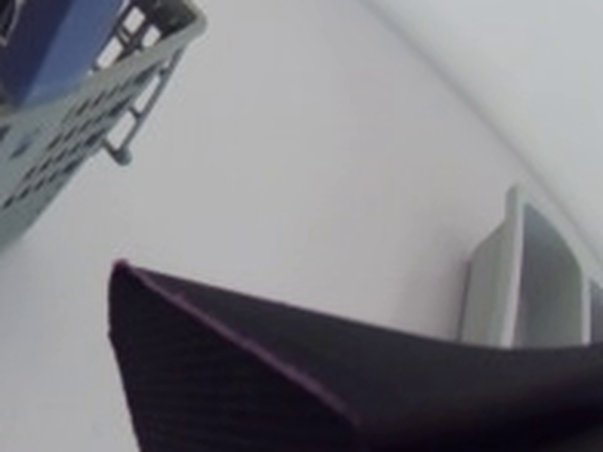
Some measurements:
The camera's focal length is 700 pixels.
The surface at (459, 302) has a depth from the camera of 46.1 cm.
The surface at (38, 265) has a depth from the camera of 25.3 cm.
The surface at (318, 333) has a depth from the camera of 8.8 cm.
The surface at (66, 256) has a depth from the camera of 26.5 cm.
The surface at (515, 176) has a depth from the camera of 67.5 cm.
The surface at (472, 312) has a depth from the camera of 43.6 cm.
